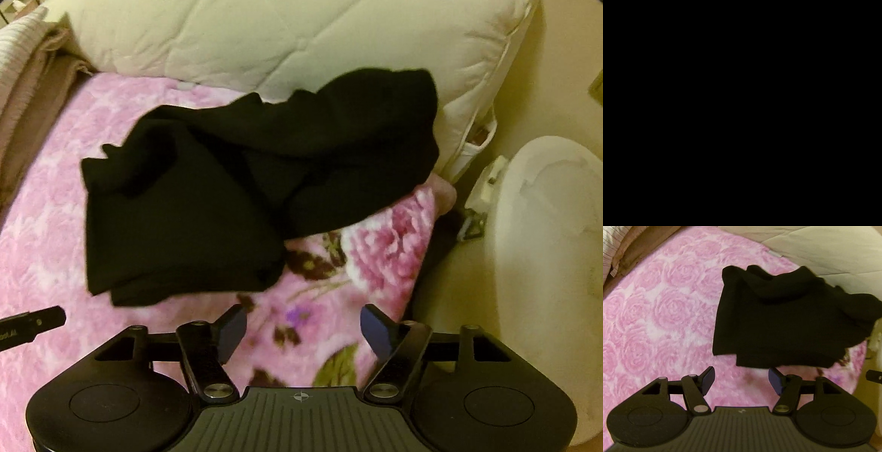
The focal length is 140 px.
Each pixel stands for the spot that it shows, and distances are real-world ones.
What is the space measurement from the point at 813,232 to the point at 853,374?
0.41 meters

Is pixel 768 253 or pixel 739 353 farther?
pixel 768 253

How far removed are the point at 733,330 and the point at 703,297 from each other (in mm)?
126

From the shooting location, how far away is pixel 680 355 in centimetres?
29.0

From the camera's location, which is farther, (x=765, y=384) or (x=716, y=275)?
(x=716, y=275)

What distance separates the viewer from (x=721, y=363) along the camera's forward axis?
290 mm

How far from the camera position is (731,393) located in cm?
27.4

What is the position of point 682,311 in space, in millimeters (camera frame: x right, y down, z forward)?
(-148, -69, 316)

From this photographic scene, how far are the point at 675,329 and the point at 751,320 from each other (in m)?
0.18

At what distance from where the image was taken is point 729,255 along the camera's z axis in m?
0.37

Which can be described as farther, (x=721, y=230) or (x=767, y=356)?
(x=721, y=230)

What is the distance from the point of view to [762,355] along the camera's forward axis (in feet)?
0.90

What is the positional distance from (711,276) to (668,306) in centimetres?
14.2

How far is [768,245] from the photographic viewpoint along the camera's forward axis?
1.260 feet

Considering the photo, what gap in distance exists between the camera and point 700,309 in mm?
319

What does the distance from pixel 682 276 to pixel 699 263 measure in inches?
2.65

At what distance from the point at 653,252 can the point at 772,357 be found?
1.812 feet

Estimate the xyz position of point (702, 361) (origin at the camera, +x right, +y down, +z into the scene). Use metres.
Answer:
(-0.088, 0.048, 0.289)

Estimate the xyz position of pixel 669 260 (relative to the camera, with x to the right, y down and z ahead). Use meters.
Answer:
(-0.243, -0.261, 0.356)

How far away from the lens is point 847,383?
27.0 centimetres

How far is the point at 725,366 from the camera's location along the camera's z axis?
0.29 m
